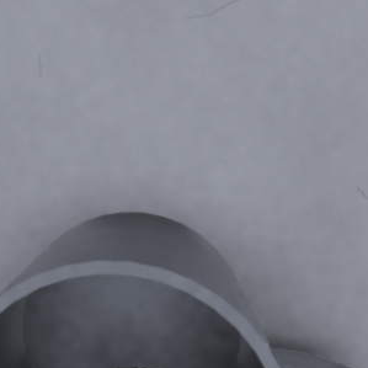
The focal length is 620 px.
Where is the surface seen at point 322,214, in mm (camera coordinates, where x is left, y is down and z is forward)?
(-49, 11, 224)

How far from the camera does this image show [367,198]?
22.4cm

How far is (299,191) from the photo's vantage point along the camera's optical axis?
0.223m

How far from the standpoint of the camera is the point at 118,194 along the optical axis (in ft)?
0.725

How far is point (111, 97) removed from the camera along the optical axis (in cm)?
21.8

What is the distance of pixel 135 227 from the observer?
18.8cm

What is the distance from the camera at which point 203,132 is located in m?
0.220

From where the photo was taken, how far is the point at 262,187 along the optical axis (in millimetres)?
222

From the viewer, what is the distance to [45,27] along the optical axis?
0.215 m

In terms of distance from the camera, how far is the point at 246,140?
221 millimetres

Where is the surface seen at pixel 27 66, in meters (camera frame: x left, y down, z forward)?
(0.056, -0.042, 0.216)
